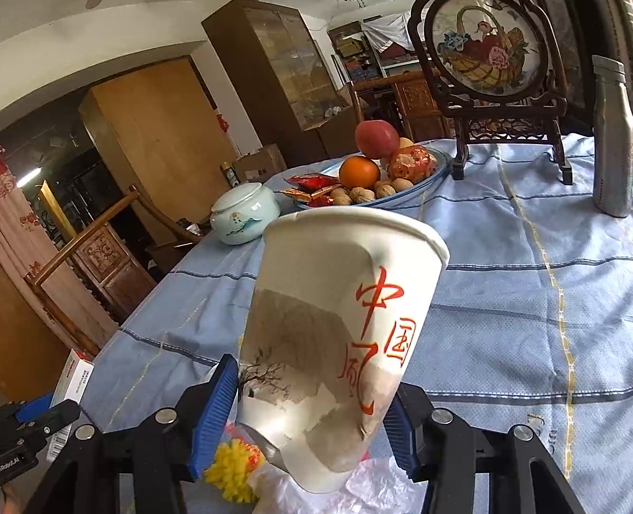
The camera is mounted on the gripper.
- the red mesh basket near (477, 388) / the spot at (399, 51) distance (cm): not found
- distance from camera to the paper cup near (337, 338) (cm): 8.6
